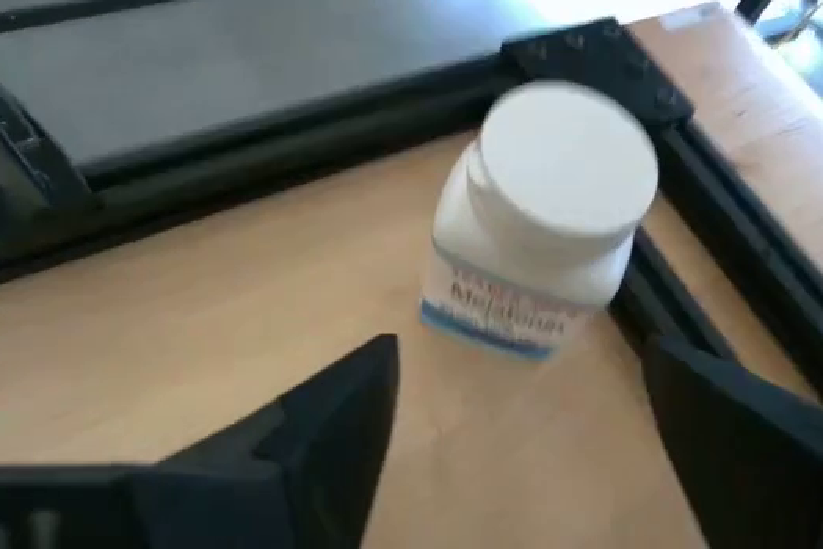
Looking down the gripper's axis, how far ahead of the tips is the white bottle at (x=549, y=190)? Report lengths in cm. 0.5 cm
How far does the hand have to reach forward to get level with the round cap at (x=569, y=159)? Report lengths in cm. 1.2 cm
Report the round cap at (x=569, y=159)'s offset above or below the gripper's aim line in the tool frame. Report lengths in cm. up 3.9 cm
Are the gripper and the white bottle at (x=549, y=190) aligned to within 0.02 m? no
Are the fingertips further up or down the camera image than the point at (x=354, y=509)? up
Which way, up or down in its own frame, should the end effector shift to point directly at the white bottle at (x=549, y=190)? up
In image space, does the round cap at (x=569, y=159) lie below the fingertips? no
